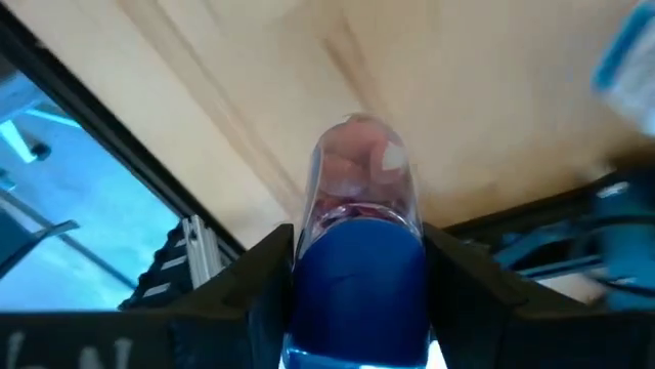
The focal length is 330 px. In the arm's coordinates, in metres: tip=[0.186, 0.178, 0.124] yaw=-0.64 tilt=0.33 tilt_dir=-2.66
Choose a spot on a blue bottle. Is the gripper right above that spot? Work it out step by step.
Blue bottle: at (357, 241)
Going straight down, the gripper lands at: (373, 95)
Offset right in the picture ~ 0.000 m
Offset up in the picture ~ 0.021 m (measured in the arm's xy plane; from this camera angle, the point appears below the landing spot)
Picture right, in the arm's axes = (cos(yaw), sin(yaw)) = (cos(-0.64), sin(-0.64)) = (0.802, -0.597)
Picture up, in the arm's axes = (-sin(yaw), cos(yaw)) = (0.597, 0.802)
Move = offset right * picture right + offset up * picture up = 0.000 * (0.802, -0.597) + 0.021 * (0.597, 0.802) = (0.013, 0.017) m
Target = tip + move = (0.186, 0.178) + (0.013, 0.017) = (0.199, 0.195) m
Length of the move = sqrt(0.013**2 + 0.017**2) = 0.021 m
Lined up (within 0.02 m)? 0.021 >= 0.02, so no
